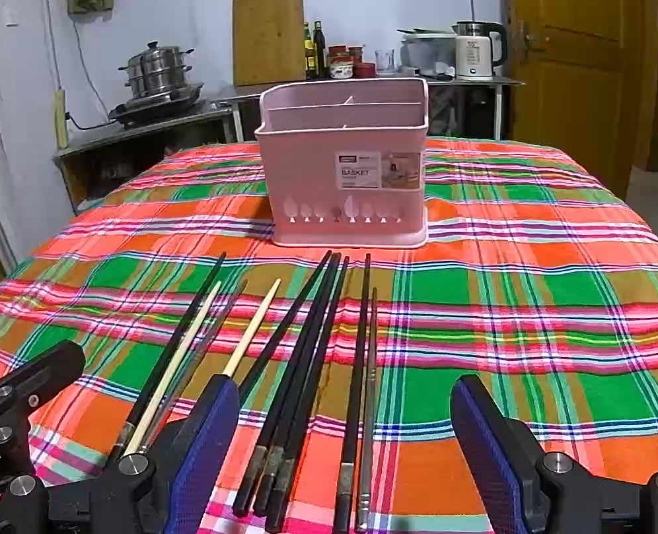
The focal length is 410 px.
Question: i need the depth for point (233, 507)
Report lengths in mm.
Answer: 167

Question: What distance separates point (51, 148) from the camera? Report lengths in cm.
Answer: 125.9

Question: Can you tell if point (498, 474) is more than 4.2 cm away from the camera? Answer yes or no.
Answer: Yes

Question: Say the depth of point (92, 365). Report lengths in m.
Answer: 0.259

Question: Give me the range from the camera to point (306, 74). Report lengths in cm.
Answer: 165.3

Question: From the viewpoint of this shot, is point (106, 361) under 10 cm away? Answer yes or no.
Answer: No

